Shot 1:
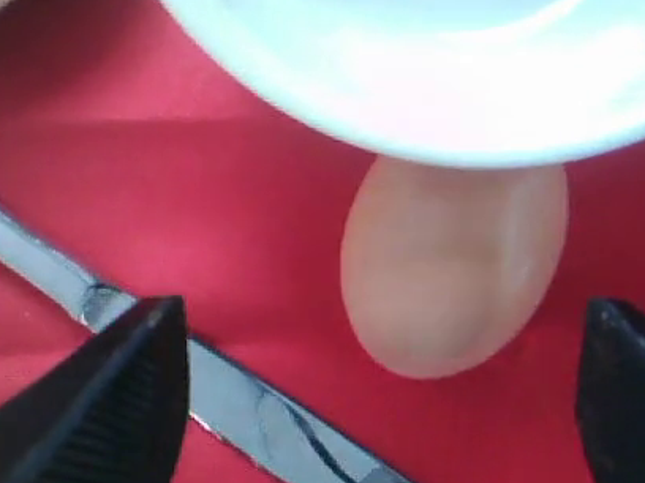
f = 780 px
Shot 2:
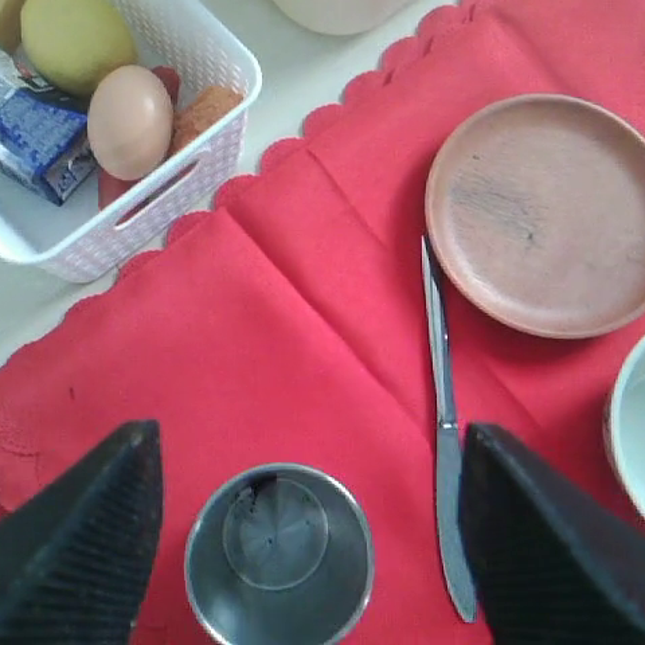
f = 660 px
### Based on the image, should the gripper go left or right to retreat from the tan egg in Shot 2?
right

